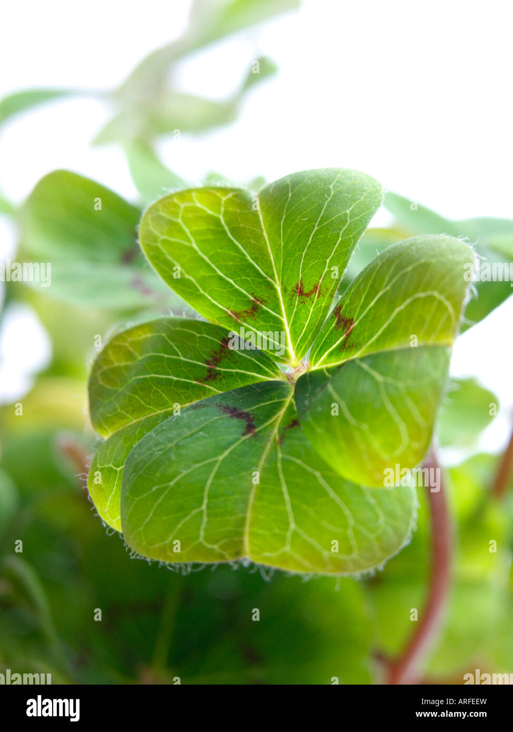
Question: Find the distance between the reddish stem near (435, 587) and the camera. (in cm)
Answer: 12.3 cm

